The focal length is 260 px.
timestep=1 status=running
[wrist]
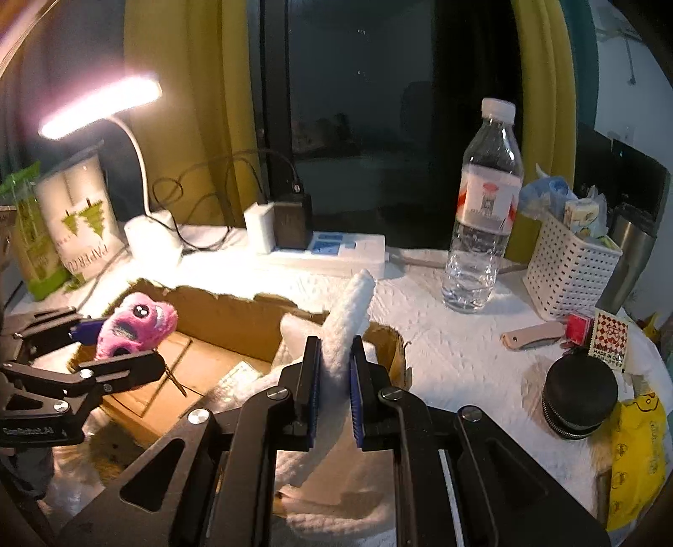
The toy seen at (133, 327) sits 12 cm from the camera.
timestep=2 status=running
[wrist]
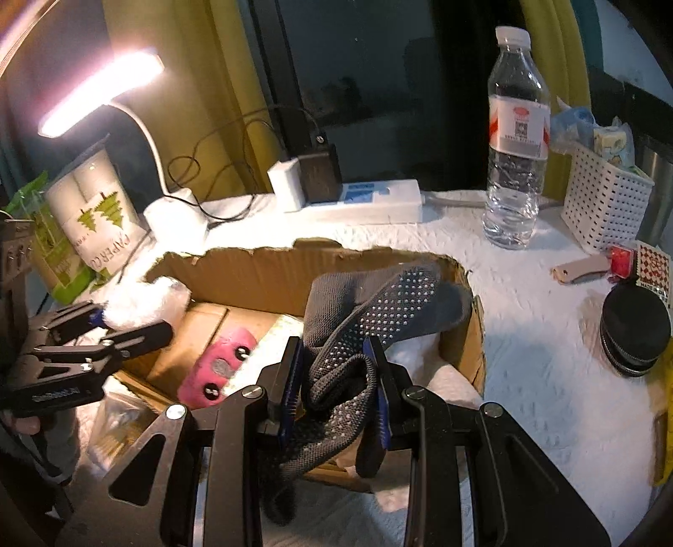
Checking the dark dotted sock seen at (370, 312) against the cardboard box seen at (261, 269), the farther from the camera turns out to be the cardboard box.
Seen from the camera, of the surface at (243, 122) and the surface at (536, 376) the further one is the surface at (243, 122).
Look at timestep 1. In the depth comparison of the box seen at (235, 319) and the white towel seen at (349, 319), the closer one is the white towel.
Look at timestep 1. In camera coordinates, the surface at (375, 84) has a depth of 56 cm.
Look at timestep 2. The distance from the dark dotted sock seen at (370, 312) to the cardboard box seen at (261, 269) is 10 cm.
